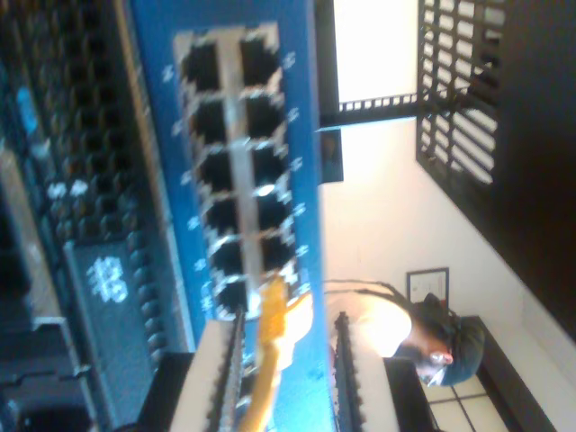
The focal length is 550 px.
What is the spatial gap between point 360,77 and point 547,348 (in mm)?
2182

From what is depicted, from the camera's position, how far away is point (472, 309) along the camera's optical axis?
3.806 meters

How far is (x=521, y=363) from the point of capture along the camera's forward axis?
3781 millimetres

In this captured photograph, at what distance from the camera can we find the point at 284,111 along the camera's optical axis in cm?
14.7

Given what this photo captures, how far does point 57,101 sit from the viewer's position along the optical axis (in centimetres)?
13.0

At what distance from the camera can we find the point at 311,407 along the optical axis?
195mm

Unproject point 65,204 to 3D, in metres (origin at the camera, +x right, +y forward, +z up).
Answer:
(-0.059, 0.142, 0.002)

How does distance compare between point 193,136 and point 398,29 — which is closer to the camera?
point 193,136

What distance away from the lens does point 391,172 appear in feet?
10.249

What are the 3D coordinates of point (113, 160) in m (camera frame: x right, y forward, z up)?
(-0.045, 0.138, 0.013)

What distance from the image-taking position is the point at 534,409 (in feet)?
10.864

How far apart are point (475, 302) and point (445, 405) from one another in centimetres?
73.9

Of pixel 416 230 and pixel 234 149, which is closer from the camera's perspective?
pixel 234 149

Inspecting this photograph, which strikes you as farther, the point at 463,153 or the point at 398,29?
the point at 398,29

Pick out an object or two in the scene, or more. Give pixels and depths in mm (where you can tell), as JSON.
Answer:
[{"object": "switch", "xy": [297, 162], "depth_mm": 154}, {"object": "cable", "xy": [270, 360]}]

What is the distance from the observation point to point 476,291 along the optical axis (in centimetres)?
373.4

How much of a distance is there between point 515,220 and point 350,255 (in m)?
3.013
